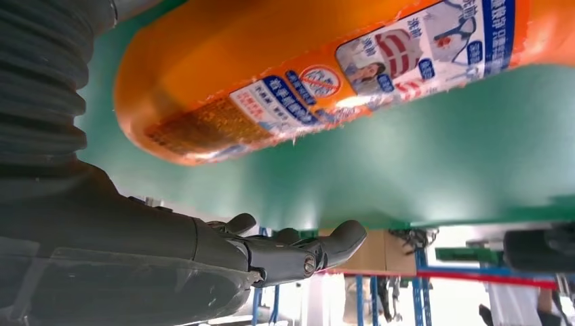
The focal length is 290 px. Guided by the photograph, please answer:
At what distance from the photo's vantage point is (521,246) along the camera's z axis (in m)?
0.711

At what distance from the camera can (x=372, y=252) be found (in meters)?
0.721

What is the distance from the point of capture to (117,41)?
191mm

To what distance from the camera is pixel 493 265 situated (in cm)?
191.0
